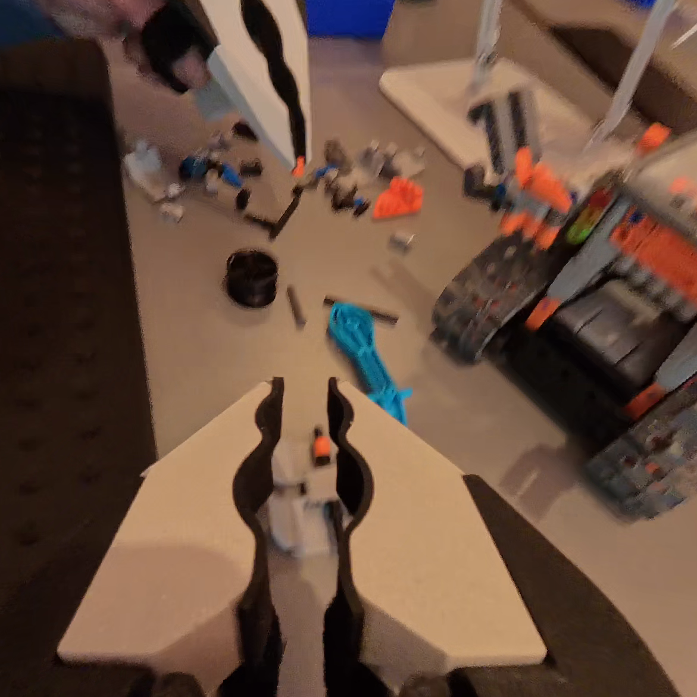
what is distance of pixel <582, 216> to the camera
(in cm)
23.6 cm
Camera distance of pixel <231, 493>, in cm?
8.4 cm
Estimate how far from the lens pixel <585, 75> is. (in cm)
60.5 cm
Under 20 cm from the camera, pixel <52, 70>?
no
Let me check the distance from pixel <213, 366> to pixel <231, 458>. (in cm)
17.5 cm
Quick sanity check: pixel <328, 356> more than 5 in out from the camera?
yes
